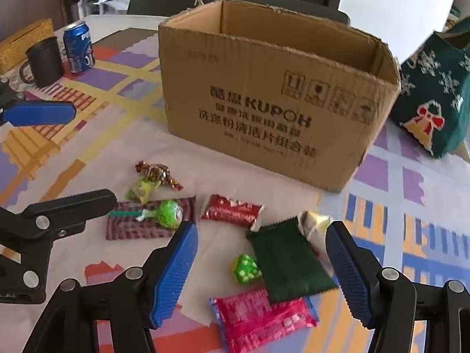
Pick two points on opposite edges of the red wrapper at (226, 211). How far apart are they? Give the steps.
Actual span ≈ 5.0 cm
Endpoints: (206, 206), (257, 219)
Span in the image = √((257 − 206)² + (219 − 206)²) = 53 px
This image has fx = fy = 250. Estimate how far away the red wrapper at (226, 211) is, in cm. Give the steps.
Distance from the camera = focal length × actual span ÷ span in the image = 250 × 5.0 ÷ 53 = 23.6 cm
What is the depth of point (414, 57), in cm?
31.7
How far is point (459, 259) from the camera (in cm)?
22.4
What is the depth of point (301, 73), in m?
0.188
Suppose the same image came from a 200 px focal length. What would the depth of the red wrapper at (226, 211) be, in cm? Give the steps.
Distance from the camera = focal length × actual span ÷ span in the image = 200 × 5.0 ÷ 53 = 18.9 cm
